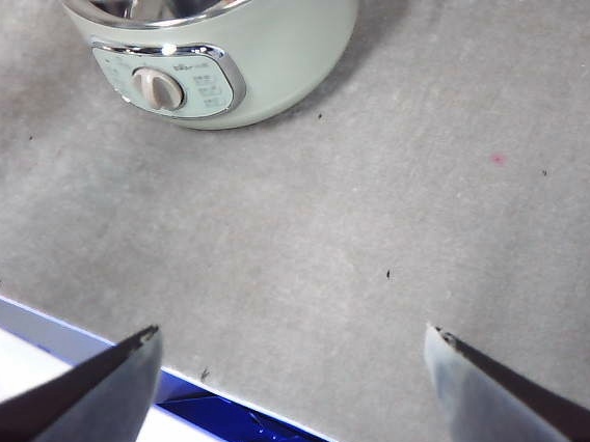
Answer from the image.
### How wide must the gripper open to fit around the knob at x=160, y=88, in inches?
It measures about 1.5 inches.

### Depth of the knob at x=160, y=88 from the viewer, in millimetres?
Estimated at 356 millimetres.

